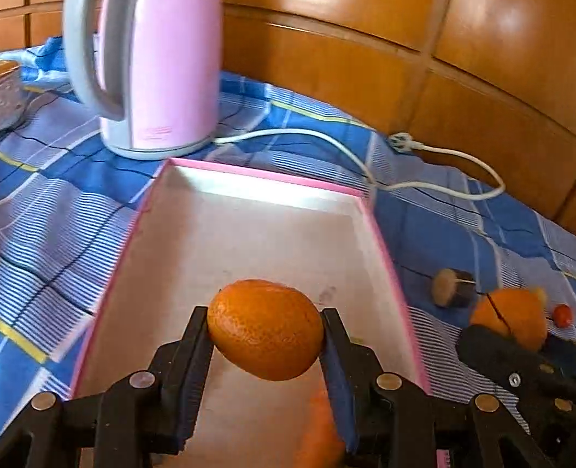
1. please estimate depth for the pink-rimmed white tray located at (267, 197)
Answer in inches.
12.2 inches
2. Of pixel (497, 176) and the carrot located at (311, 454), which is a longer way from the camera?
pixel (497, 176)
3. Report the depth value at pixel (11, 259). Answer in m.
0.192 meters
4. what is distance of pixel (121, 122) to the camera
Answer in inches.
11.7 inches
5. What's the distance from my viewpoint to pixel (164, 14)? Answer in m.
0.240 meters
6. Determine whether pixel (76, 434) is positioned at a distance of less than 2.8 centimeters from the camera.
nope
